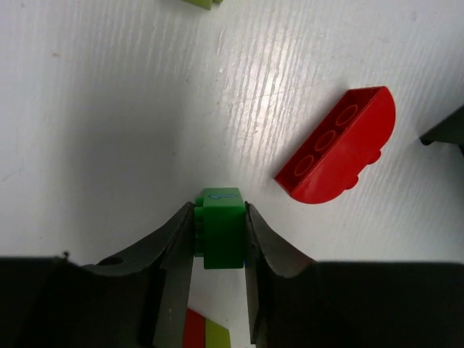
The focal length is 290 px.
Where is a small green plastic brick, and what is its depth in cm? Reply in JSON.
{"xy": [221, 235], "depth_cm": 13.1}
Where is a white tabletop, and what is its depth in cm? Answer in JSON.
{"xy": [109, 109], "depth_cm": 14.3}
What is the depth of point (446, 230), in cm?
18.0
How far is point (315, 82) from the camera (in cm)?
14.9
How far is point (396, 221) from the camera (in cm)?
17.5
